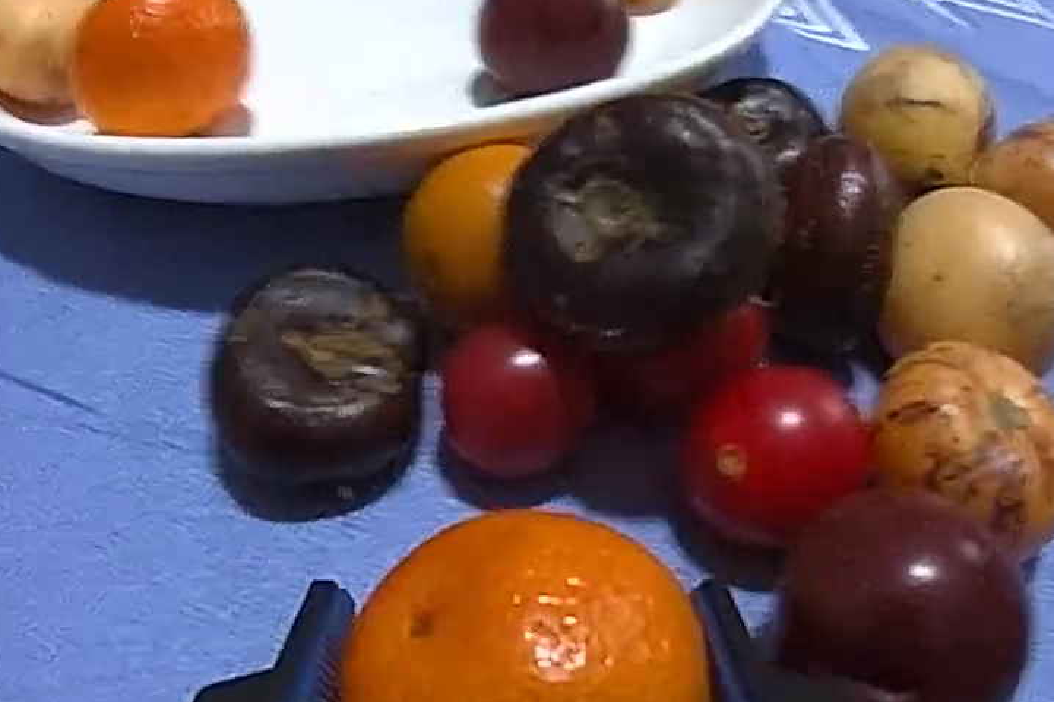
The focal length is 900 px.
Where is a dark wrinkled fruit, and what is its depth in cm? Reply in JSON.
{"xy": [645, 215], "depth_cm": 12.7}
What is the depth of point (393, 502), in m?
0.153
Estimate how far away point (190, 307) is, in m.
0.184
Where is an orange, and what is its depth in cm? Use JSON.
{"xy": [524, 677], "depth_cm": 9.3}
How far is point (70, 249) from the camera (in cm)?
19.7
